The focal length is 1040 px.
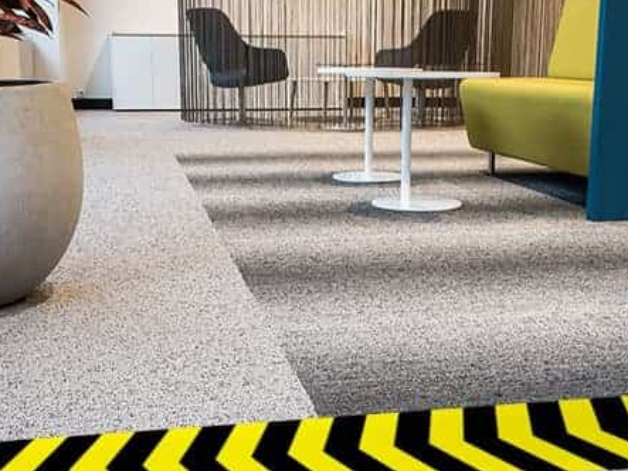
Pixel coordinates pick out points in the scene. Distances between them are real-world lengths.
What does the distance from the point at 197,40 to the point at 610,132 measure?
458 cm

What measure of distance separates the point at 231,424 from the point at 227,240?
5.54 ft

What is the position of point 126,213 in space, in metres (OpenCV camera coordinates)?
(-0.68, -0.08, 3.91)

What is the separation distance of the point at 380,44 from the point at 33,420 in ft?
21.2

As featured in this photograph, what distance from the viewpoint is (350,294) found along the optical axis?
2.69 meters

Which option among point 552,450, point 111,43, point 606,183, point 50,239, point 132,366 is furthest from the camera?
point 111,43

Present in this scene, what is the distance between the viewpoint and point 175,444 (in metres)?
1.68

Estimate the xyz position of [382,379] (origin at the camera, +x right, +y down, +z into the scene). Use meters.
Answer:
(0.13, 0.28, 2.00)

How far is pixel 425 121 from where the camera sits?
808cm

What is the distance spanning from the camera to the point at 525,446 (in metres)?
1.66

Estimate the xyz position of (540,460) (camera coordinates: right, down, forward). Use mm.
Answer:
(358, 355, 1603)

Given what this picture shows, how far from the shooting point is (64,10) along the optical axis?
394 inches

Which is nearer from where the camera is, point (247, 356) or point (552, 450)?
point (552, 450)

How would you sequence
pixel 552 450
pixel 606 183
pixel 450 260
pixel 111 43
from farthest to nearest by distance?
pixel 111 43, pixel 606 183, pixel 450 260, pixel 552 450

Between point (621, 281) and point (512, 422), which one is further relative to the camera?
point (621, 281)

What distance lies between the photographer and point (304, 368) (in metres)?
2.07

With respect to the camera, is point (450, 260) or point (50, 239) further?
point (450, 260)

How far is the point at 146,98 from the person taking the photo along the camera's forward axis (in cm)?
967

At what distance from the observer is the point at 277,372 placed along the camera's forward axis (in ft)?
6.70

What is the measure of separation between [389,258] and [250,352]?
3.38ft

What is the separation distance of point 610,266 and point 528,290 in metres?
0.42

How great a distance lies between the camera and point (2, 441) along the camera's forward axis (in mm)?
1704

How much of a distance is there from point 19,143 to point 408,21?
5.90m
